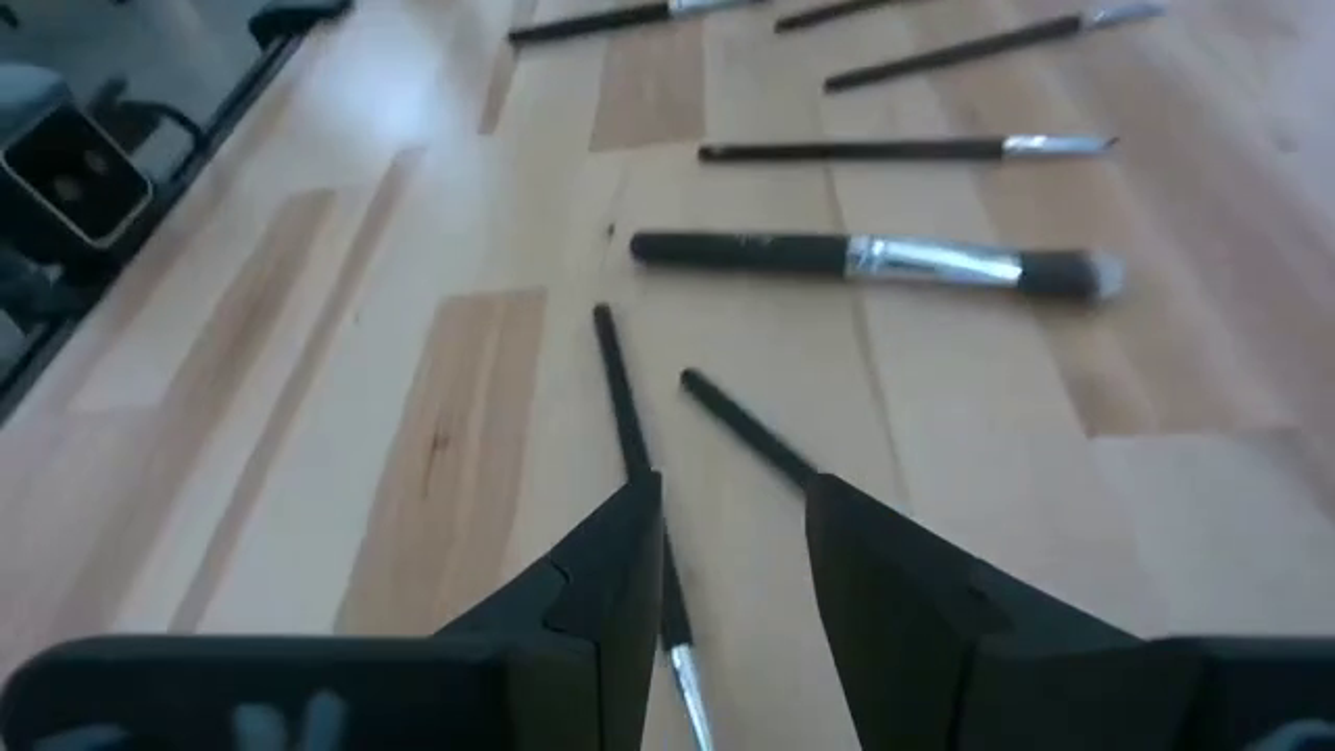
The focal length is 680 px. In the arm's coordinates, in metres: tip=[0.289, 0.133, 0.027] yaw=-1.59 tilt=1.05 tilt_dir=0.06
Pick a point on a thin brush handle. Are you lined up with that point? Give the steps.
Thin brush handle: at (1031, 32)
Spot straight below the gripper: (747, 598)
Offset right in the picture ≈ 0.128 m
Offset up in the picture ≈ 0.219 m
Picture right, in the arm's axes = (cos(yaw), sin(yaw)) = (cos(-1.59), sin(-1.59)) = (-0.019, -1.000)
Picture up, in the arm's axes = (-sin(yaw), cos(yaw)) = (1.000, -0.019)
Move = offset right × picture right + offset up × picture up = 0.128 × (-0.019, -1.000) + 0.219 × (1.000, -0.019) = (0.217, -0.132) m
Target = tip + move = (0.289, 0.133) + (0.217, -0.132) = (0.506, 0.001) m
Length of the move = √(0.217² + (-0.132)²) = 0.254 m
Lined up (within 0.02 m)? 0.254 ≥ 0.02, so no
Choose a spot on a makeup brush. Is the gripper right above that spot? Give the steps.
Makeup brush: at (1058, 274)
Spot straight below the gripper: (747, 598)
Offset right in the picture ≈ 0.087 m
Offset up in the picture ≈ 0.081 m
Picture right, in the arm's axes = (cos(yaw), sin(yaw)) = (cos(-1.59), sin(-1.59)) = (-0.019, -1.000)
Picture up, in the arm's axes = (-sin(yaw), cos(yaw)) = (1.000, -0.019)
Move = offset right × picture right + offset up × picture up = 0.087 × (-0.019, -1.000) + 0.081 × (1.000, -0.019) = (0.079, -0.089) m
Target = tip + move = (0.289, 0.133) + (0.079, -0.089) = (0.368, 0.044) m
Length of the move = √(0.079² + (-0.089)²) = 0.119 m
Lined up (within 0.02 m)? 0.119 ≥ 0.02, so no
